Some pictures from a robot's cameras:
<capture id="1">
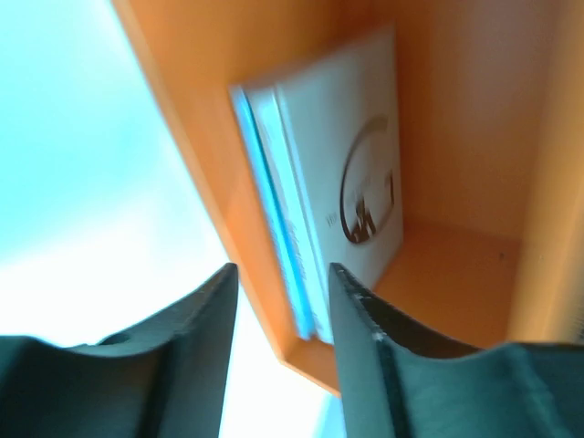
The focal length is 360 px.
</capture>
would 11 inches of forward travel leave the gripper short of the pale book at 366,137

No

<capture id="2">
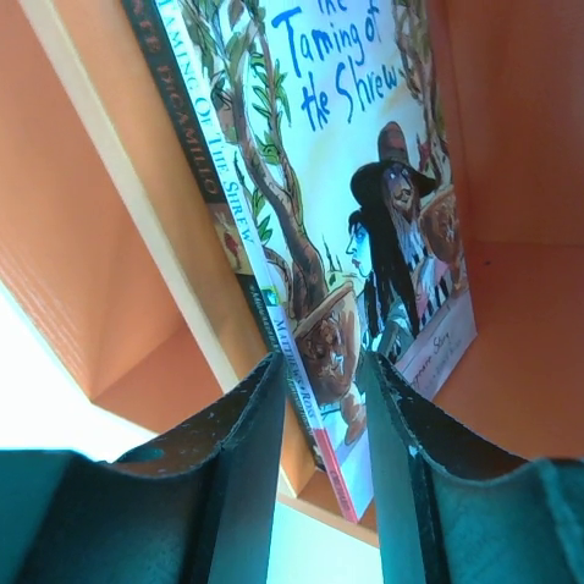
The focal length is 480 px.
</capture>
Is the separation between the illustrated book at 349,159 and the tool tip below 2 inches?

No

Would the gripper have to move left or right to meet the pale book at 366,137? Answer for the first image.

Right

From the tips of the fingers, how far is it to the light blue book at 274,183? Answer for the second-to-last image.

~3.5 inches

